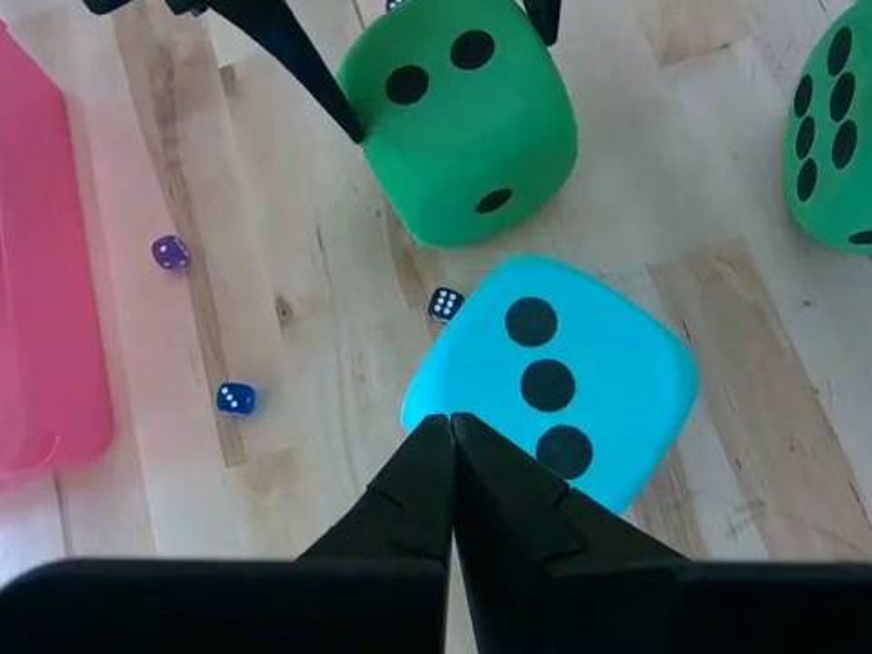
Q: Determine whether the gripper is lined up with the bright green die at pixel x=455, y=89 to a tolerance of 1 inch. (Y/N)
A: N.
